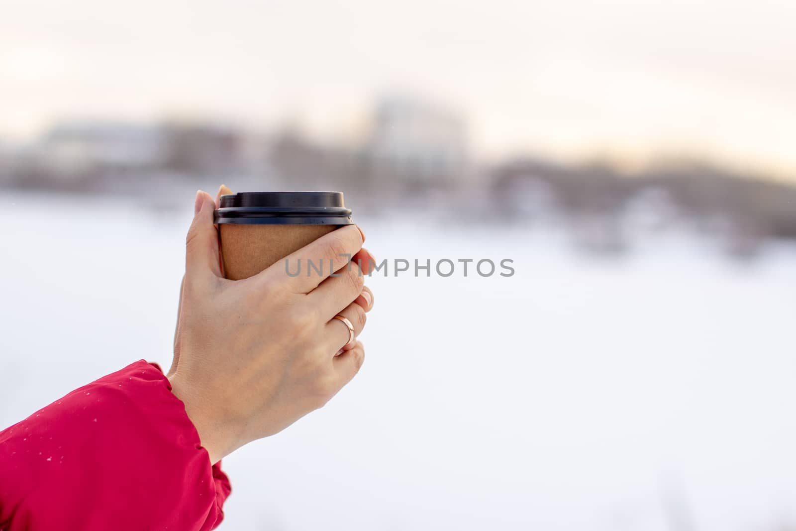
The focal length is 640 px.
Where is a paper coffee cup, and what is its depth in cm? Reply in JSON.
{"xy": [273, 227], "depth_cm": 42.6}
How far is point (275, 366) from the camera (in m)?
0.420
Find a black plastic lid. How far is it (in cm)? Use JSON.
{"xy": [284, 208], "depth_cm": 42.4}
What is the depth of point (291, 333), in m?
0.413
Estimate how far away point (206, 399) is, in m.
0.413
